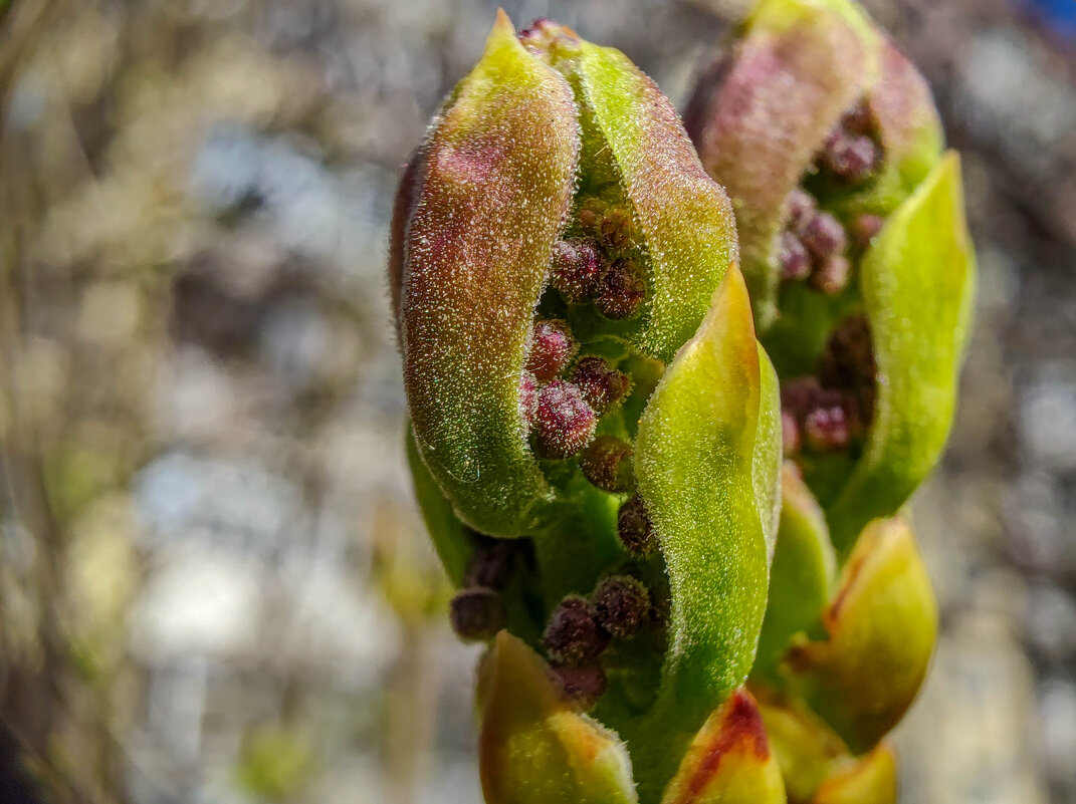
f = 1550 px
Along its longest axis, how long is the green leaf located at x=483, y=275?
0.5 inches
